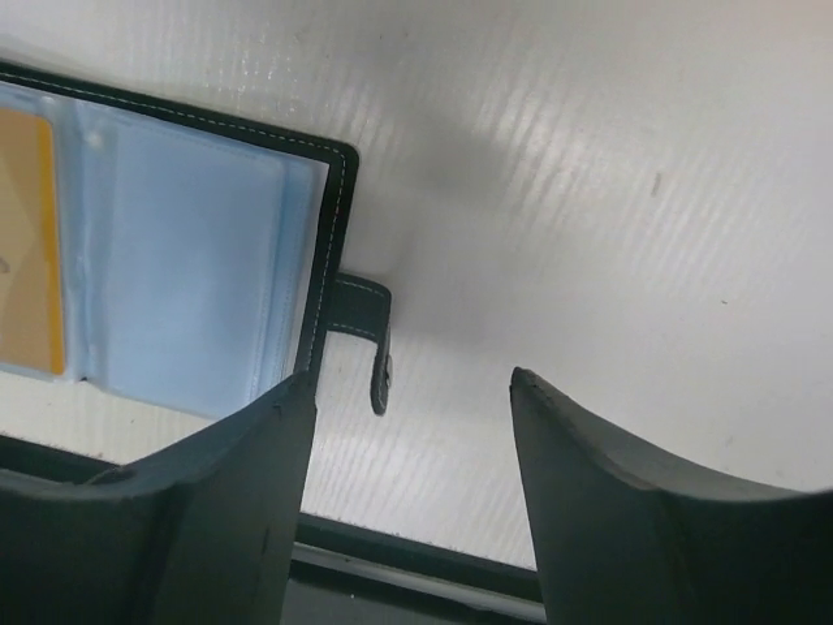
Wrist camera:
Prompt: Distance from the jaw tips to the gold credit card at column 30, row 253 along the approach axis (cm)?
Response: About 3 centimeters.

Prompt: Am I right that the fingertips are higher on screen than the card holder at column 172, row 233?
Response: No.

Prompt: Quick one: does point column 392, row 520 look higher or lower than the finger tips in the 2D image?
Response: In the 2D image, point column 392, row 520 appears lower than the finger tips.

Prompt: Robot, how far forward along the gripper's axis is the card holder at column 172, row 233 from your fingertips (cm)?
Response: 4 centimeters along the approach axis.

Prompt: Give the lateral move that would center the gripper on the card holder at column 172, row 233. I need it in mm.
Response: Roughly 75 millimeters to the left.

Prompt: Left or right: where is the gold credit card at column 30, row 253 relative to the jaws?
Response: I'd say left.

